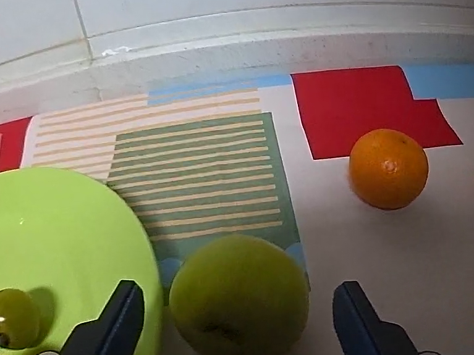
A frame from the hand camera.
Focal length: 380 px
Would it be wrong to say the part of the lime green plate @ (62, 238) is in the right half of the picture? Answer: yes
To keep a napkin apart from the lime green plate @ (62, 238), which side of the photo, right or left, should it be placed on? Answer: right
